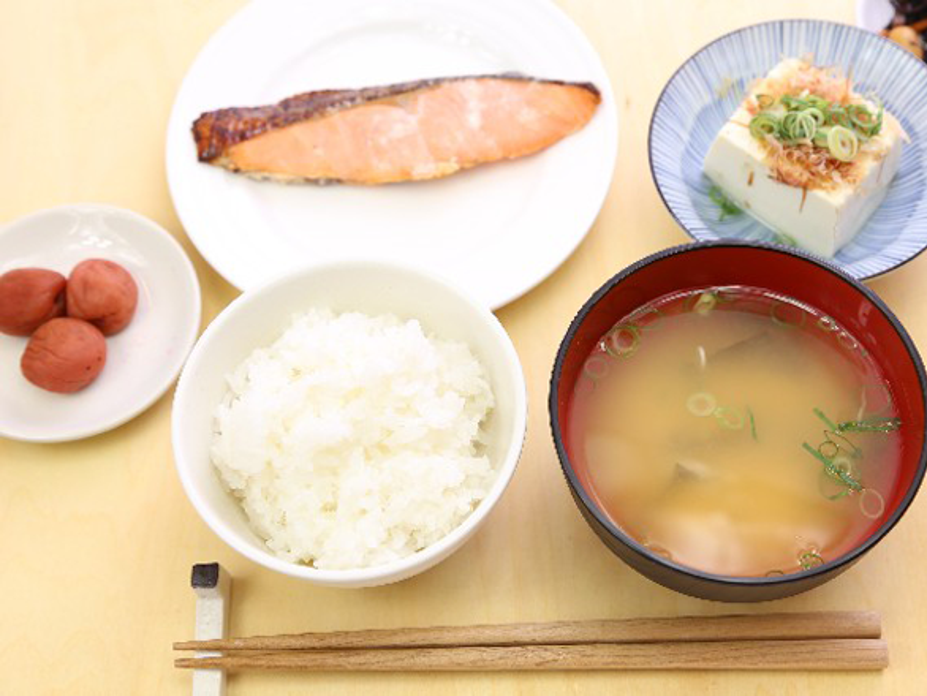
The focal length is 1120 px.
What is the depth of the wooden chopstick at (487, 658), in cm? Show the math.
Endpoints: (173, 662), (886, 653)
Physical size ≈ 23.0 cm
Size in pixels = √((886 − 173)² + (662 − 653)²) = 713 px
Depth = focal length × physical size / size in pixels = 1120 × 23.0 / 713 = 36.1 cm
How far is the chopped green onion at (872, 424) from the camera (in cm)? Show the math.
Endpoints: (837, 425), (900, 424)
Physical size ≈ 2.0 cm
Size in pixels = √((900 − 837)² + (425 − 424)²) = 63 px
Depth = focal length × physical size / size in pixels = 1120 × 2.0 / 63 = 35.6 cm
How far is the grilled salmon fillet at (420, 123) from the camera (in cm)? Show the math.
Endpoints: (195, 152), (598, 110)
Physical size ≈ 16.6 cm
Size in pixels = √((598 − 195)² + (152 − 110)²) = 405 px
Depth = focal length × physical size / size in pixels = 1120 × 16.6 / 405 = 45.9 cm
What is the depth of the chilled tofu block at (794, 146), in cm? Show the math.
Endpoints: (740, 102), (879, 204)
Physical size ≈ 6.6 cm
Size in pixels = √((879 − 740)² + (204 − 102)²) = 172 px
Depth = focal length × physical size / size in pixels = 1120 × 6.6 / 172 = 43.0 cm
